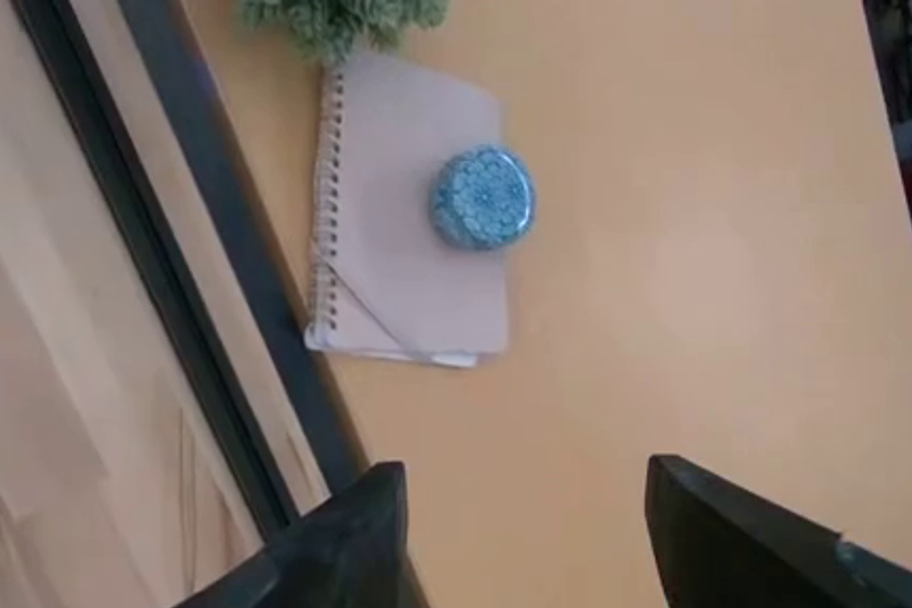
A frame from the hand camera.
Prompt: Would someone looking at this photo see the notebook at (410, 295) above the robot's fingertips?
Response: Yes

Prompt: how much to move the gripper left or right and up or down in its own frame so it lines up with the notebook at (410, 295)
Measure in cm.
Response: Left 4.2 centimetres, down 4.4 centimetres

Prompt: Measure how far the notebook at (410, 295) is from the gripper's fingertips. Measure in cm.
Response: Approx. 32.3 centimetres

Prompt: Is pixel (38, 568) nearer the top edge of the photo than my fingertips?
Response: No

